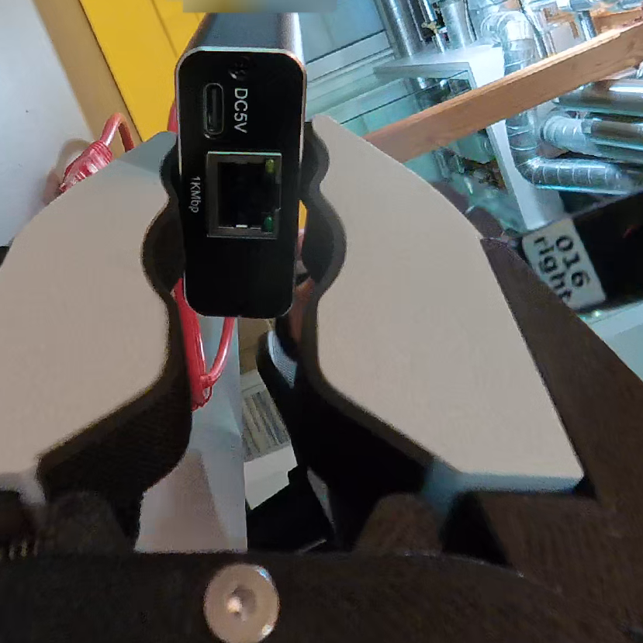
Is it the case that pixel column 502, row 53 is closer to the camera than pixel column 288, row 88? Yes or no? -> No
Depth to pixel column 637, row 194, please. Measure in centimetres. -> Pixel column 637, row 194 sits about 27.4 cm away.
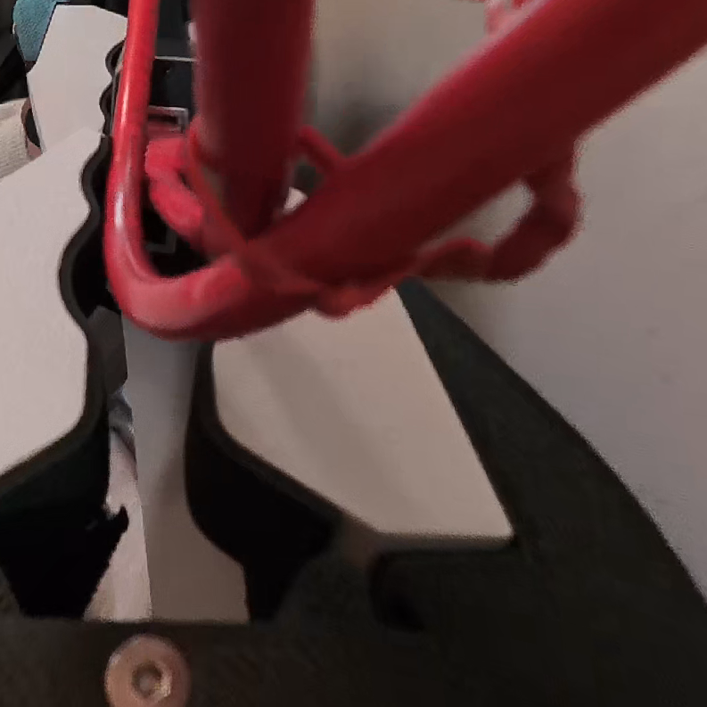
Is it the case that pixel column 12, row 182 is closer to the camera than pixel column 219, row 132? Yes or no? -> No
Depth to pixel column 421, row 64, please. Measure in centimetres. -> Pixel column 421, row 64 sits about 25.8 cm away.
